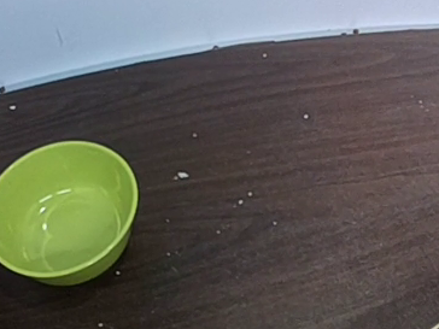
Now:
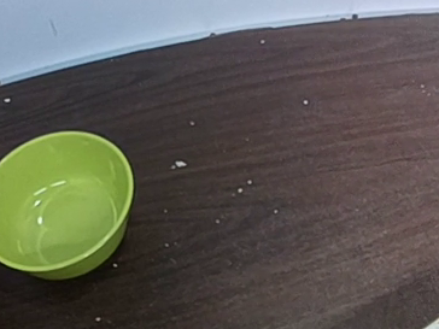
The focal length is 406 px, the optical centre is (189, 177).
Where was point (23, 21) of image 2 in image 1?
[30, 29]
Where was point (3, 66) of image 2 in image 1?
[8, 74]
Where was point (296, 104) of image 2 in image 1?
[296, 118]
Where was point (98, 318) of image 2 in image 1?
[100, 324]
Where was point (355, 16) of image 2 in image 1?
[356, 31]
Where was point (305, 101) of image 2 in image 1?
[306, 116]
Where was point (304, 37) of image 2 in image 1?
[305, 52]
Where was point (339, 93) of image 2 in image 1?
[339, 108]
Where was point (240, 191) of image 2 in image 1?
[241, 202]
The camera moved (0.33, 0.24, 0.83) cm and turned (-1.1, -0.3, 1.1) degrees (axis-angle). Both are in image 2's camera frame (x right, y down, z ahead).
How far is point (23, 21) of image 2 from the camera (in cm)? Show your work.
Same point in image 1: (30, 29)
Lens distortion: too large to triangulate
Estimated depth ~ 41.0 cm
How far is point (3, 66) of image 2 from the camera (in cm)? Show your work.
Same point in image 1: (8, 74)
Lens distortion: too large to triangulate
Estimated depth ~ 44.6 cm
